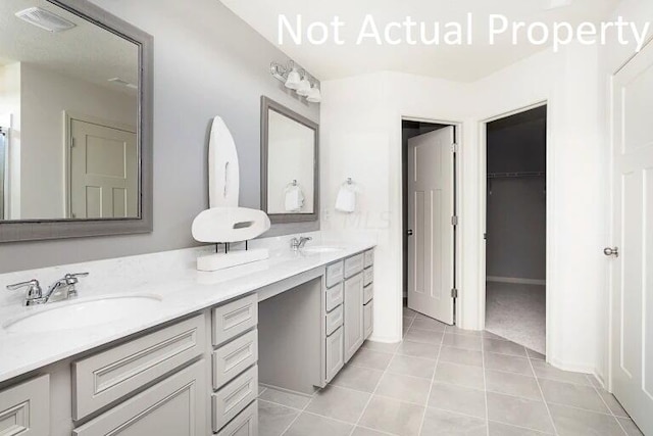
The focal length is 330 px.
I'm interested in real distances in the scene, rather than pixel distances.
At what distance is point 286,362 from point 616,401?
2.02 m

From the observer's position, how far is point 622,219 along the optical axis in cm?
195

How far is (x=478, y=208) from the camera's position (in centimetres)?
317

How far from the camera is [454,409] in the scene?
1.93 m

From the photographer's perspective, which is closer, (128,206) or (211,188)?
(128,206)

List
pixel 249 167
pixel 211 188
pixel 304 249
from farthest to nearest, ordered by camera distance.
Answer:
pixel 304 249 > pixel 249 167 > pixel 211 188

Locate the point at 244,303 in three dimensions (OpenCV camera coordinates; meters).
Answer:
(-0.34, 0.35, 1.37)

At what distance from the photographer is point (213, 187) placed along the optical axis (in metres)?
1.85

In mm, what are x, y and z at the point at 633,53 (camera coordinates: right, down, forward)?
(1674, -897, 1821)

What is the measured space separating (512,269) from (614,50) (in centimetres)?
386

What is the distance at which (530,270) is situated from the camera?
514 centimetres

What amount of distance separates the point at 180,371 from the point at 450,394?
1.73 m

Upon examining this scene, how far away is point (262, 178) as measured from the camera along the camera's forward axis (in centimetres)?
235

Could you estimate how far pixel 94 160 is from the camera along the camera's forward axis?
1.34m

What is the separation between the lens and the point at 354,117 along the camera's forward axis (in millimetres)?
3076

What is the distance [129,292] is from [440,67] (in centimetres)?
285

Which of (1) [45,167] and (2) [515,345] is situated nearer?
(1) [45,167]

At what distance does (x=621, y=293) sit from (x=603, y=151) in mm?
946

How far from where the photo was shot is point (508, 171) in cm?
516

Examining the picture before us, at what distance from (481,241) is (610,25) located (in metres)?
1.83

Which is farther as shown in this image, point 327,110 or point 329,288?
point 327,110

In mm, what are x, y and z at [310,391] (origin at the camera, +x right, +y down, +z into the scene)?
(-99, 1091, 2098)

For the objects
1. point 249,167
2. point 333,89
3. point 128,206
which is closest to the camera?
point 128,206
